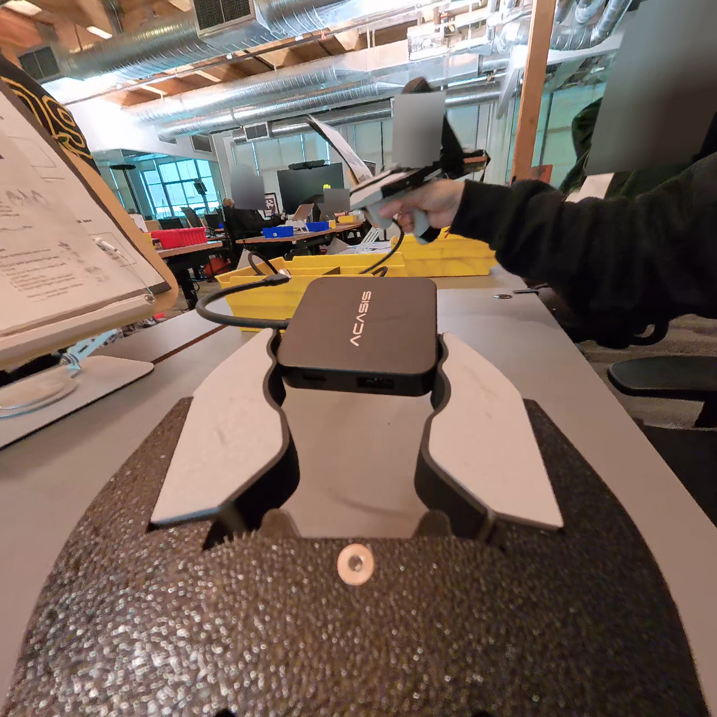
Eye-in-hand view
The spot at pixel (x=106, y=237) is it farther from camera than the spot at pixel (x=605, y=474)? yes
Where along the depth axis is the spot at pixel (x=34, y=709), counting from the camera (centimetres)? approx. 3.9 cm
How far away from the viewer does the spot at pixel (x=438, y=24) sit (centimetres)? approx. 400.4 cm
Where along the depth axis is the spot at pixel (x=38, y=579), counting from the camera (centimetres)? approx. 18.2 cm
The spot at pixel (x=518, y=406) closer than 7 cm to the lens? no
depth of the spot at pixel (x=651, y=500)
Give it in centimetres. approx. 19.7 cm
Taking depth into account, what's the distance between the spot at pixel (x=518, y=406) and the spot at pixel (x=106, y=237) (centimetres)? approx. 50.4 cm
